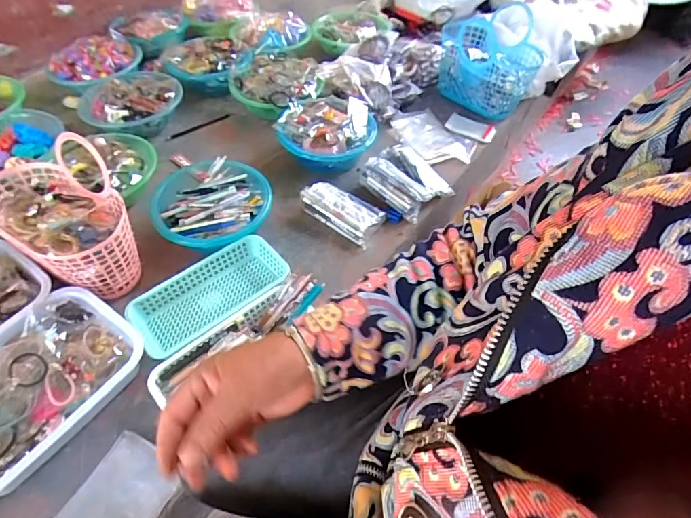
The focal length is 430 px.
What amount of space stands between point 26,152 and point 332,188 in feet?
2.397

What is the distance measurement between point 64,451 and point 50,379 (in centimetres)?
10.9

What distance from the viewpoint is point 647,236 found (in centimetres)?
14.6

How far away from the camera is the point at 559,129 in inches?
58.65

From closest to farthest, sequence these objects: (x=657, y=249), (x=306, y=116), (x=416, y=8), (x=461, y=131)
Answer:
1. (x=657, y=249)
2. (x=306, y=116)
3. (x=461, y=131)
4. (x=416, y=8)

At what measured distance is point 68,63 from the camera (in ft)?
3.873

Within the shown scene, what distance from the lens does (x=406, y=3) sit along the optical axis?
1505 millimetres

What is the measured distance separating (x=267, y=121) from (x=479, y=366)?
1.095 meters

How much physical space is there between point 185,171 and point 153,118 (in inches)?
8.14

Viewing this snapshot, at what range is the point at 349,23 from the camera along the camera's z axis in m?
1.360

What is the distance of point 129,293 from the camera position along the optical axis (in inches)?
31.32

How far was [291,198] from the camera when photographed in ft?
3.142

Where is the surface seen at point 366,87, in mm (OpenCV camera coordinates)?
(52, -433, 1098)

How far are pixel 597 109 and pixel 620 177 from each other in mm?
1662

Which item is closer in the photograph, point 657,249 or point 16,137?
point 657,249

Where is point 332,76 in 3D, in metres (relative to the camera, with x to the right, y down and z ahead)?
(-0.033, -0.484, 1.155)

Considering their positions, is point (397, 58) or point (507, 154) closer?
point (397, 58)

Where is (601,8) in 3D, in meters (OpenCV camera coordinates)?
(0.857, -0.839, 1.455)

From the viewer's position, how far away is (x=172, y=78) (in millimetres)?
1167

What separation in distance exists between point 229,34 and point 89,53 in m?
0.419

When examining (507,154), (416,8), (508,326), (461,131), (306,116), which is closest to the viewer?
(508,326)

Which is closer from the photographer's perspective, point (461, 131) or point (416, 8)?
point (461, 131)

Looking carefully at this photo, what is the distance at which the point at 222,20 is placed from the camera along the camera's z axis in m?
1.371
